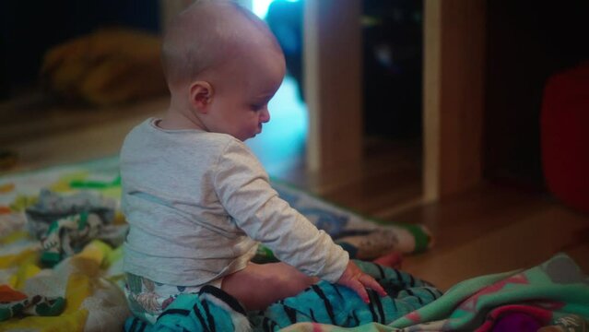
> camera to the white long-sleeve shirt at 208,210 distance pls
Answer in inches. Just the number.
51.0
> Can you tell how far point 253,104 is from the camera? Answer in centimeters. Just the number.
131.3
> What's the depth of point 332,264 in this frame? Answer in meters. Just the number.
1.297
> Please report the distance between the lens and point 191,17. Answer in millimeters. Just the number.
1287
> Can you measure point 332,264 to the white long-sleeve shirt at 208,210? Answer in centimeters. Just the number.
14.4
